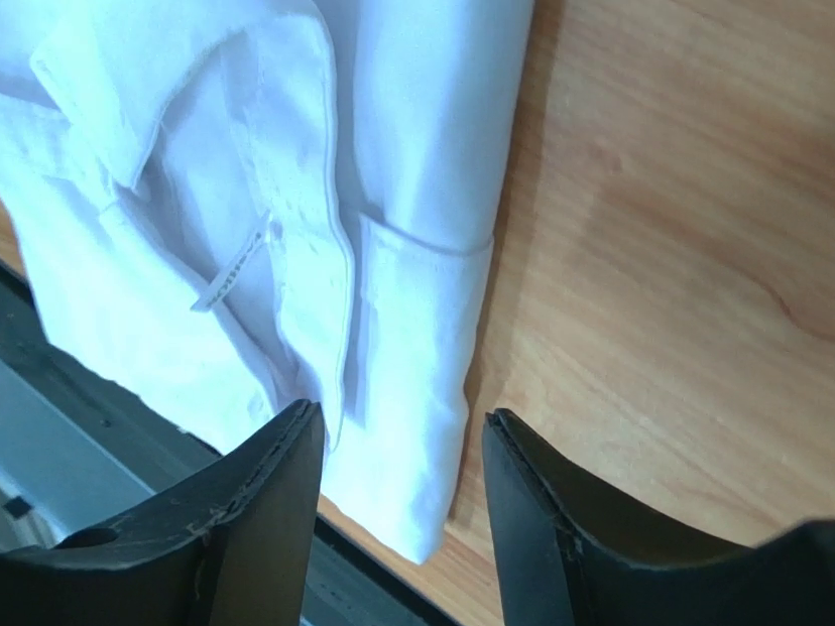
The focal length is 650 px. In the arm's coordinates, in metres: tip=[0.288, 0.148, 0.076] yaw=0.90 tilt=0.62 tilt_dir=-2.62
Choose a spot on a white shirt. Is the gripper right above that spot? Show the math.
White shirt: pixel (237, 134)
Going straight down, the gripper lands at: (521, 285)
Error right in the picture ≈ -0.087 m
Error up in the picture ≈ 0.034 m
Picture right, in the arm's axes = (cos(yaw), sin(yaw)) = (cos(0.90), sin(0.90)) = (0.622, 0.783)
Picture up, in the arm's axes = (-sin(yaw), cos(yaw)) = (-0.783, 0.622)
Move = error right × picture right + error up × picture up = -0.087 × (0.622, 0.783) + 0.034 × (-0.783, 0.622) = (-0.081, -0.047) m
Target = tip + move = (0.288, 0.148) + (-0.081, -0.047) = (0.207, 0.101) m
Distance to move = √((-0.081)² + (-0.047)²) = 0.094 m
Lined up (within 0.02 m)? 0.094 ≥ 0.02, so no
